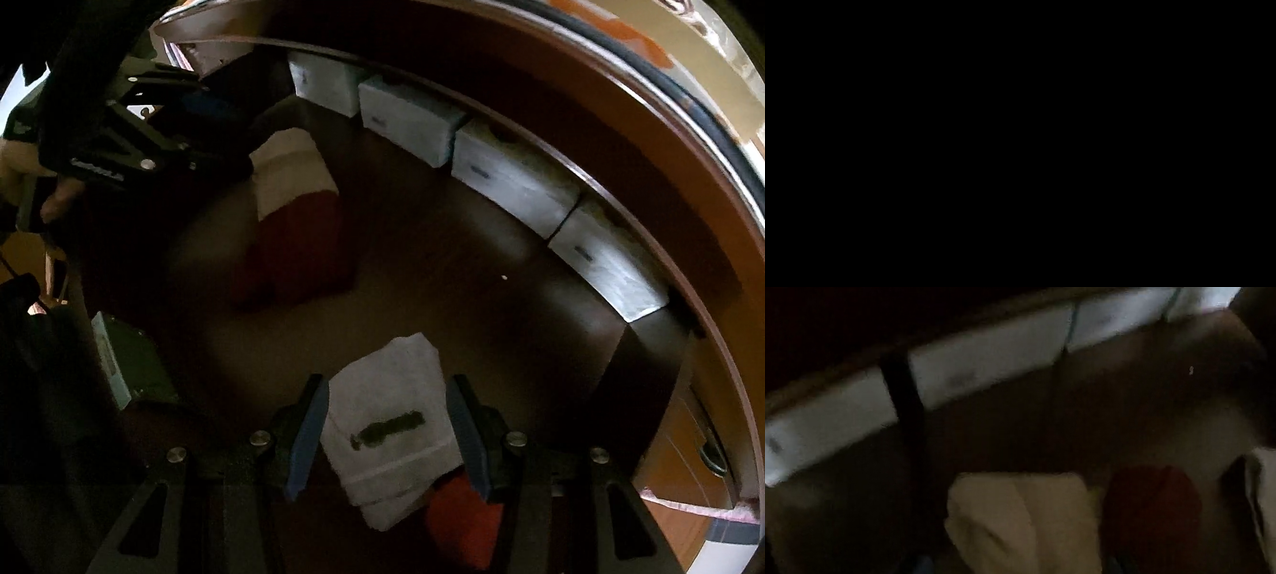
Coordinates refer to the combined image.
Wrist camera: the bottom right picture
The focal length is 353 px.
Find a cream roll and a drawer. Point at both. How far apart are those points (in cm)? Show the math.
Cream roll: at (1027, 534), depth ≈ 13.7 cm
Drawer: at (1143, 399), depth ≈ 21.2 cm
Difference in the image plane ≈ 10.4 cm
Depth difference = 21.2 - 13.7 = 7.5 cm
Total distance = √(difference in the image plane² + depth difference²) = √(10.4² + 7.5²) = 12.8 cm
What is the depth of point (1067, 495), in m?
0.158
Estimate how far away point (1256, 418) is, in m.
0.217
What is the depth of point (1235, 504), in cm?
19.0
